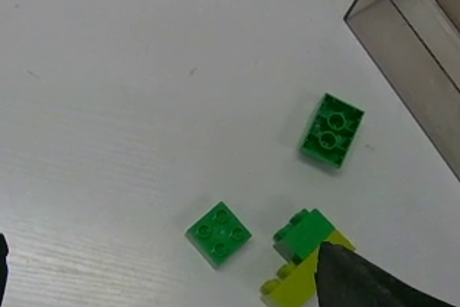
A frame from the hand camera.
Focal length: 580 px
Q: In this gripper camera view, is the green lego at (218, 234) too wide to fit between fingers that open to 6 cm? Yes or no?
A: No
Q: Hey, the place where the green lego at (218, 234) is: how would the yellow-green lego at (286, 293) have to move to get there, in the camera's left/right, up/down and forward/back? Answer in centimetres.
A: 4.3 left, 3.6 up, 1.6 forward
